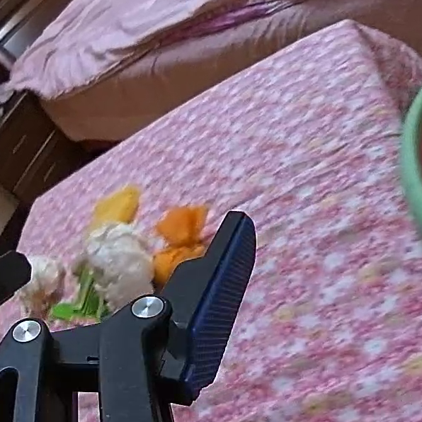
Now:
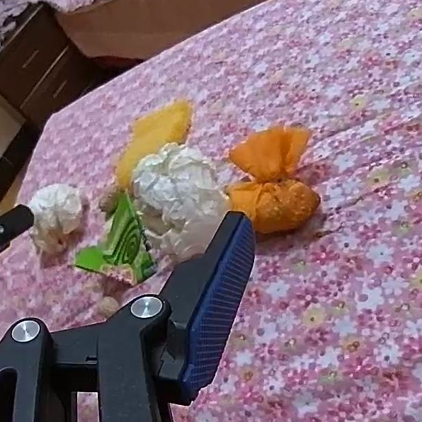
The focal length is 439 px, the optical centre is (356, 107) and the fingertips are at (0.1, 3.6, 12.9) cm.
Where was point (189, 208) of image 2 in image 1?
[121, 267]
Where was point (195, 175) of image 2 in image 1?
[125, 244]
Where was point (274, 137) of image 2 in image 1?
[185, 212]
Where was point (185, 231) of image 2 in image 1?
[120, 283]
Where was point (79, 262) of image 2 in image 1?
[57, 315]
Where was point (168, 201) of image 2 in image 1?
[107, 262]
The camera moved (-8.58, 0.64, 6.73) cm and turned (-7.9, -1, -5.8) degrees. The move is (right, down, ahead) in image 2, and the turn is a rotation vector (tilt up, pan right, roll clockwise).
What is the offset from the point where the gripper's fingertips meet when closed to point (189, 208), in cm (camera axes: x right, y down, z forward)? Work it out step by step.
In image 1: (121, 267)
Lens distortion: too large to triangulate
Estimated depth ≈ 21.7 cm
Right of the camera ≈ -8.9 cm
Down from the camera ≈ 5.4 cm
From the fingertips = (right, down, depth) − fingertips = (-8.9, 5.4, 21.7) − (0.1, 3.6, 12.9) = (-9.0, 1.8, 8.8) cm
Between the fingers? no
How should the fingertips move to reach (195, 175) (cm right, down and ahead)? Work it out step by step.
In image 1: (125, 244)
Lens distortion: too large to triangulate
Estimated depth ≈ 23.1 cm
Right of the camera ≈ -9.0 cm
Down from the camera ≈ 3.8 cm
From the fingertips = (right, down, depth) − fingertips = (-9.0, 3.8, 23.1) − (0.1, 3.6, 12.9) = (-9.1, 0.2, 10.2) cm
Between the fingers? no
